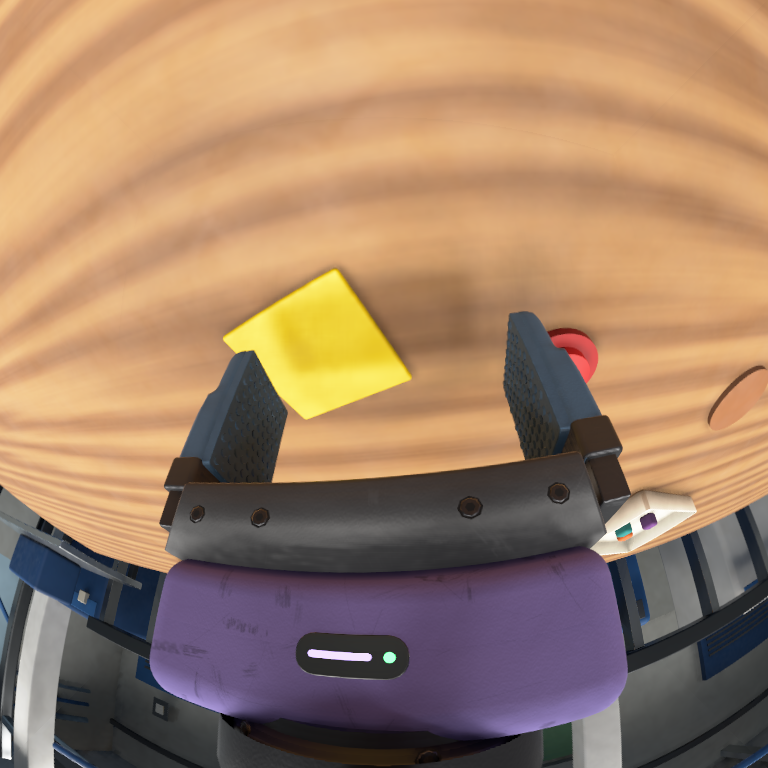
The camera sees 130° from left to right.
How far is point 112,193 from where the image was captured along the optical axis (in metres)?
0.098

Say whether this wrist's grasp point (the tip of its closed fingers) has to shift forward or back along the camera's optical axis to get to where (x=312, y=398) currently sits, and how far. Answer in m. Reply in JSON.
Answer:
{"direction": "forward", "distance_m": 0.050}

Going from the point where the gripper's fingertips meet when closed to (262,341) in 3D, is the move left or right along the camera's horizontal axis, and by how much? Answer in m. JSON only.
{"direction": "left", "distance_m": 0.058}

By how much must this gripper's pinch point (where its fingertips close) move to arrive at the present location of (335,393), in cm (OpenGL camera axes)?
(-2.6, -1.1, -4.7)

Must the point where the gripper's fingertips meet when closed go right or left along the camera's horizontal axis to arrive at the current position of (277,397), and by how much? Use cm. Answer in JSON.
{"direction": "left", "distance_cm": 4.5}

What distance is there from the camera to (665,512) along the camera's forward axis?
1.165ft

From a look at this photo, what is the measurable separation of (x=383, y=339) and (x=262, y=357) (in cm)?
6.1

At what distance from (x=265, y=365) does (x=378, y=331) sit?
0.199ft

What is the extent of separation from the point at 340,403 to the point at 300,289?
0.231ft

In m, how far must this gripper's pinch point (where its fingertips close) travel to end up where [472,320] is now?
0.050

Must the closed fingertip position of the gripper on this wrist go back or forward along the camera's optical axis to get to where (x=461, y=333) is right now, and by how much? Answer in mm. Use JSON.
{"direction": "forward", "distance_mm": 24}

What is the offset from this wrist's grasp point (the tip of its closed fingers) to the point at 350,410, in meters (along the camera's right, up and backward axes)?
(-0.019, -0.021, -0.063)

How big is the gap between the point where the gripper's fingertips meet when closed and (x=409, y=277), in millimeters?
39

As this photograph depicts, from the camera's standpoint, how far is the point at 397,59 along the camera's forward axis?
7.5cm

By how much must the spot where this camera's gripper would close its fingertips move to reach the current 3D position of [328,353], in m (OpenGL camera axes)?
(-0.026, 0.008, -0.028)

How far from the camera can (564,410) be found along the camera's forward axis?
0.258 ft

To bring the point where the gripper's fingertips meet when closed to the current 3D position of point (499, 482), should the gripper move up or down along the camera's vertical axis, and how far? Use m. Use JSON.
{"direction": "down", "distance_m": 0.025}

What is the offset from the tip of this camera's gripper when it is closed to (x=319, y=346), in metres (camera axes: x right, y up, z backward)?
(-0.030, 0.011, -0.025)

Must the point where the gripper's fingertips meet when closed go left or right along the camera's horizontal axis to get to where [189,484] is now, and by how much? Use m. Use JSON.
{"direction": "left", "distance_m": 0.050}

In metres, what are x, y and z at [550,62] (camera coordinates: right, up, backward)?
(0.057, 0.111, -0.069)
